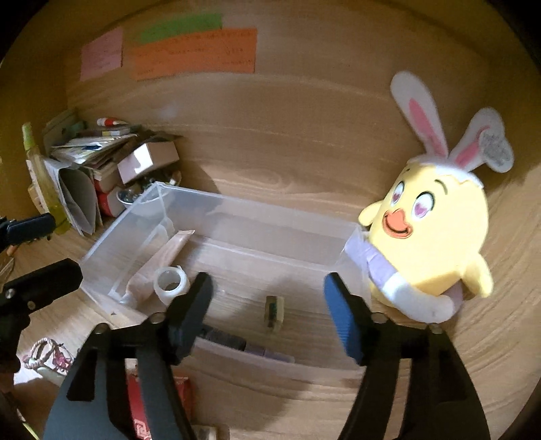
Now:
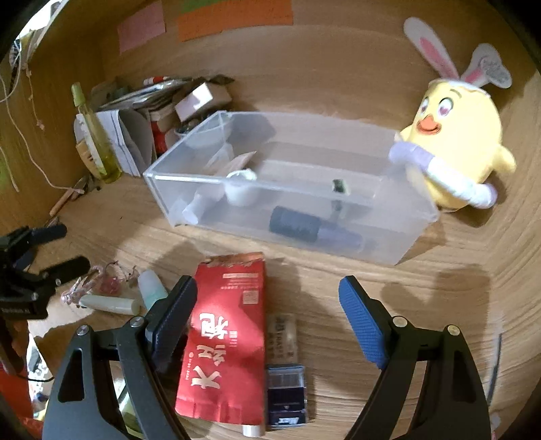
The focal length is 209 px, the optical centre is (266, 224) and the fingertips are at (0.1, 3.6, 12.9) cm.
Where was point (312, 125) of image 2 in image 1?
[257, 212]
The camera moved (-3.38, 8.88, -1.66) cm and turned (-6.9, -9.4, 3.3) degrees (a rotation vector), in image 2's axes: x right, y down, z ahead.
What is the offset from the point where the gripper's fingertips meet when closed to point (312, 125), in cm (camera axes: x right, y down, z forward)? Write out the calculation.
Same point in image 1: (257, 212)
Lens distortion: too large to triangulate
Depth ~ 24.8 cm
Right of the camera ~ 6.1 cm
Down from the camera ~ -13.1 cm
Offset = (right, down, depth) - fingertips = (6.1, -13.1, 24.8) - (0.1, 3.6, 12.9) = (6.0, -16.7, 11.9) cm
Is that point where the fingertips would close? no
